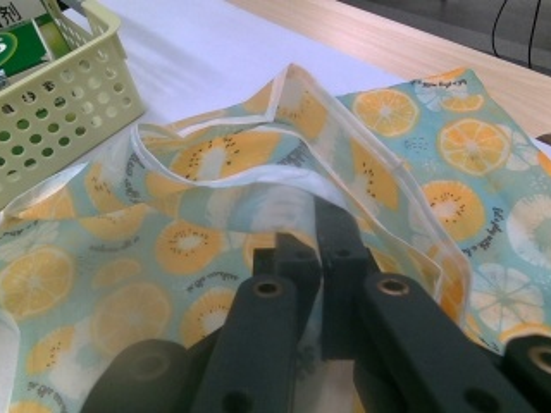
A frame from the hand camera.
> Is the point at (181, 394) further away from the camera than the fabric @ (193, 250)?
no
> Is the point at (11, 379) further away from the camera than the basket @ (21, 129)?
no
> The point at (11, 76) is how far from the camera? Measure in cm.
26
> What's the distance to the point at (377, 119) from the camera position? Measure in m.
0.29
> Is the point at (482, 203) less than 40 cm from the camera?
yes
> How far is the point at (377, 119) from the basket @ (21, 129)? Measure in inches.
10
